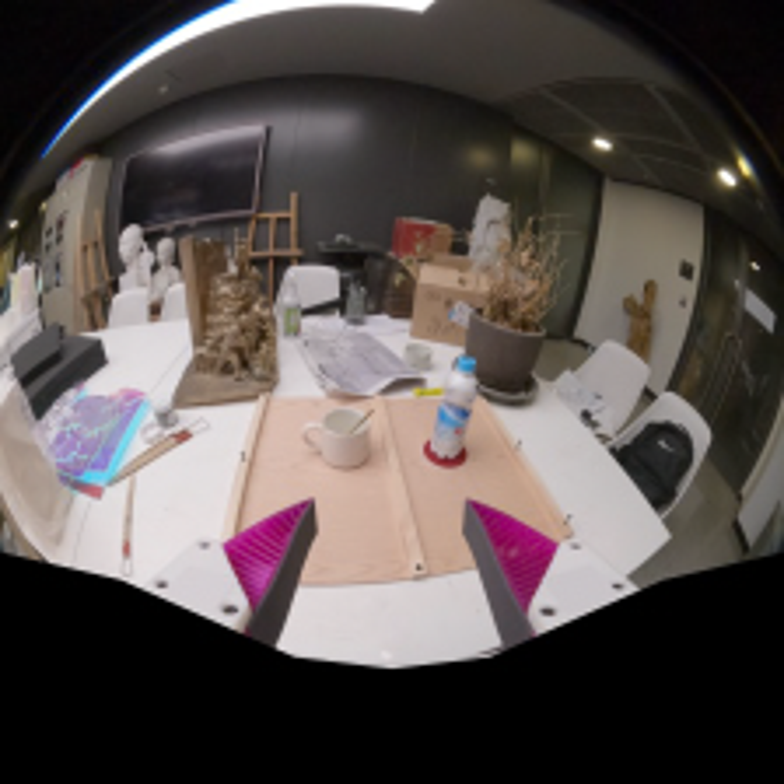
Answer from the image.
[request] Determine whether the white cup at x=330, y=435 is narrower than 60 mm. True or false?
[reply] False.
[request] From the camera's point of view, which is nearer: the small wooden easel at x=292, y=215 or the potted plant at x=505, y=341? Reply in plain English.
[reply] Pretty sure it's the potted plant.
